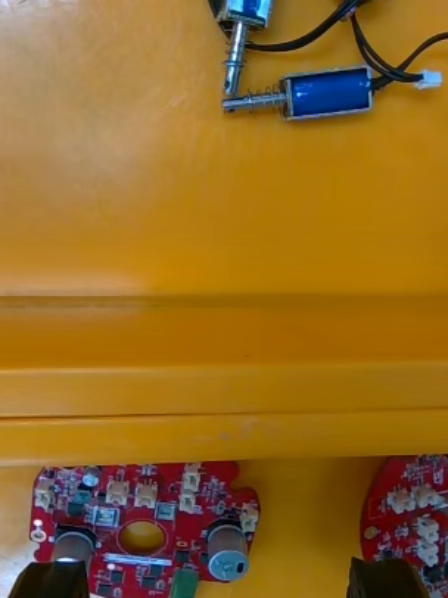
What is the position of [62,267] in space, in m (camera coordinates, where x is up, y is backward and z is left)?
(0.012, -0.217, 0.061)

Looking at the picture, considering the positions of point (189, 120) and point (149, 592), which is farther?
point (149, 592)

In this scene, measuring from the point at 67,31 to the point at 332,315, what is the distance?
0.444ft

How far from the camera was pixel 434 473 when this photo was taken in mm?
237

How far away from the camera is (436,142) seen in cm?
21.8

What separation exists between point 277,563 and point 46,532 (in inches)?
3.96

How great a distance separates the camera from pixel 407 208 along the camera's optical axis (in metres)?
0.223

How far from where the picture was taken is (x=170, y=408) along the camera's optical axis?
165 millimetres

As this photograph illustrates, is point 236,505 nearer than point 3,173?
No

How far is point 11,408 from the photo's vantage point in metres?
0.161

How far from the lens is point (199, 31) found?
20.2cm

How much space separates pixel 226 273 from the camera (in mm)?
223

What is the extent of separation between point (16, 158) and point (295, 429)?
13.5 centimetres

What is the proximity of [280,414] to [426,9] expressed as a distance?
6.01 inches

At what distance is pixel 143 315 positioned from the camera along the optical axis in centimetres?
20.5

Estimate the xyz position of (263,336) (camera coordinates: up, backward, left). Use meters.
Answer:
(-0.012, -0.186, -0.013)

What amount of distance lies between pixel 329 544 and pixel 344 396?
0.382 ft

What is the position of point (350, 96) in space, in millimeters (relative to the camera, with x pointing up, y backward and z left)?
(70, -199, -43)

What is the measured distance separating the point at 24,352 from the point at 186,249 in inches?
2.95

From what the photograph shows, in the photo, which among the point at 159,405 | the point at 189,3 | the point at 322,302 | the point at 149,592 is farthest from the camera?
the point at 149,592

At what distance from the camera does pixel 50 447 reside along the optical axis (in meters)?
0.165

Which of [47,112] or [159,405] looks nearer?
[159,405]

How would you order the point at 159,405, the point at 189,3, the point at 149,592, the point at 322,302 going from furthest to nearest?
1. the point at 149,592
2. the point at 322,302
3. the point at 189,3
4. the point at 159,405
